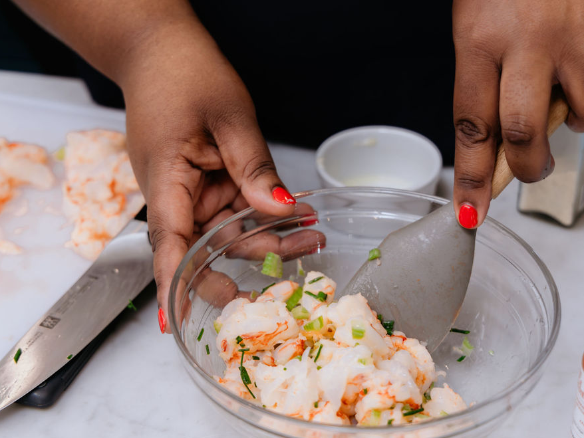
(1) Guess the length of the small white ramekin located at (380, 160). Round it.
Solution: 8 centimetres
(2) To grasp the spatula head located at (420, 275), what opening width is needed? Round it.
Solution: 5 centimetres
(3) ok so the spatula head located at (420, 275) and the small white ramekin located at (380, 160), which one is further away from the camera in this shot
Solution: The small white ramekin
